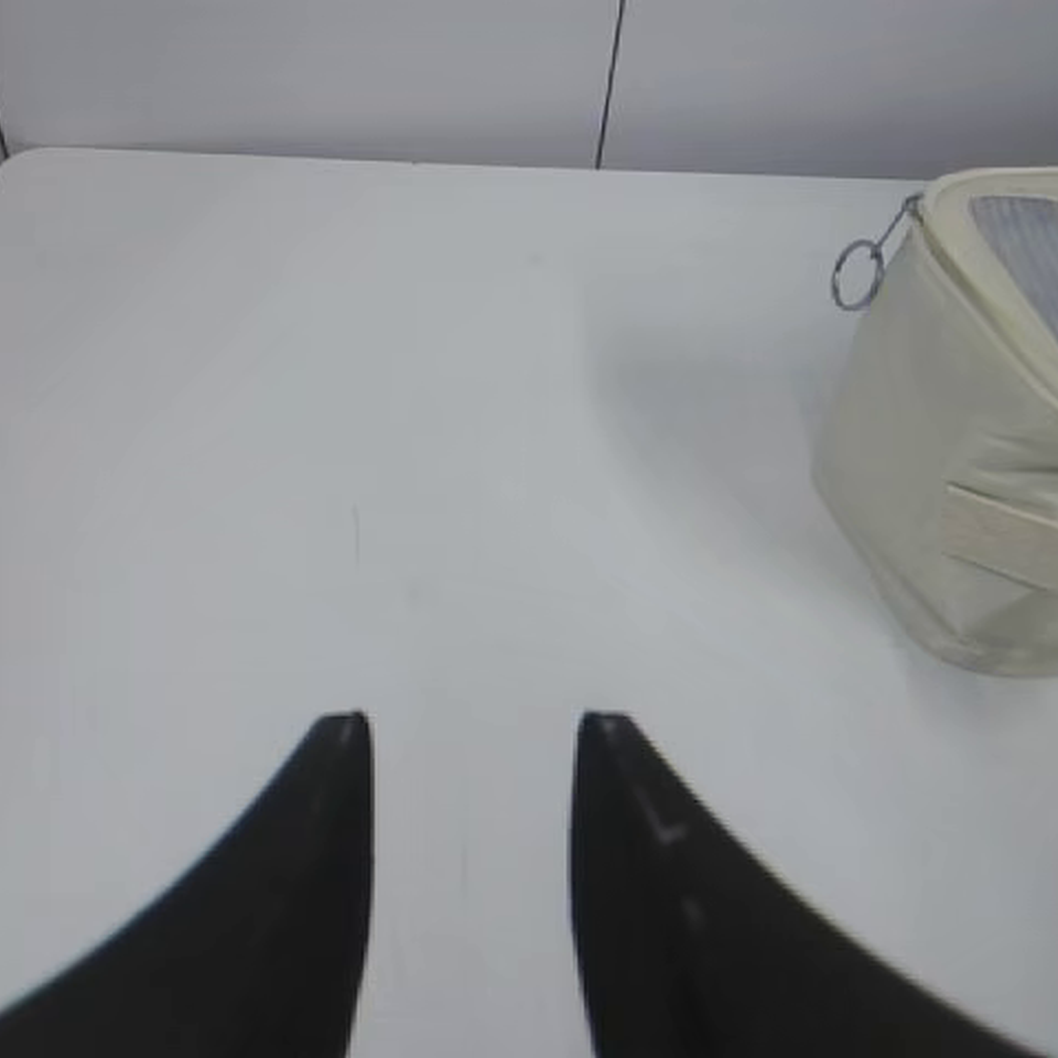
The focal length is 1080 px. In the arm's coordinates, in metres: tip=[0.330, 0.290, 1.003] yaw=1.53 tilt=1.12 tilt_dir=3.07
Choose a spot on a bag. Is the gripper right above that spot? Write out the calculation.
Bag: at (977, 488)
Spot straight below the gripper: below the picture
Error right in the picture ≈ 0.189 m
Error up in the picture ≈ 0.204 m
Picture right, in the arm's axes = (cos(yaw), sin(yaw)) = (cos(1.53), sin(1.53)) = (0.041, 0.999)
Picture up, in the arm's axes = (-sin(yaw), cos(yaw)) = (-0.999, 0.041)
Move = error right × picture right + error up × picture up = 0.189 × (0.041, 0.999) + 0.204 × (-0.999, 0.041) = (-0.196, 0.197) m
Goal = tip + move = (0.330, 0.290) + (-0.196, 0.197) = (0.134, 0.487) m
Length of the move = √((-0.196)² + 0.197²) = 0.278 m
Lined up (within 0.02 m)? 0.278 ≥ 0.02, so no
